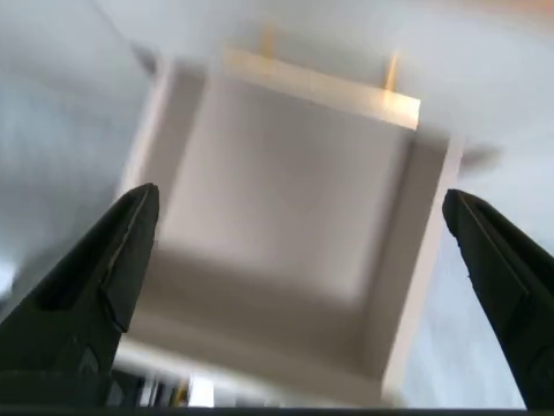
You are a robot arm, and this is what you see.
Is the point at [441, 119] farther from the camera than the point at [307, 393]? (Y/N) -> N
What's the distance from my viewpoint to the point at [266, 387], in cm? Roughly is fine. Spell it out. -> thirty-nine centimetres
does the camera sit more than 70 centimetres from the point at [391, 374]
(Y/N) -> N
What's the camera depth reading for the point at [312, 295], in cm? Roughly is fine. Spell it out. -> fifty-seven centimetres
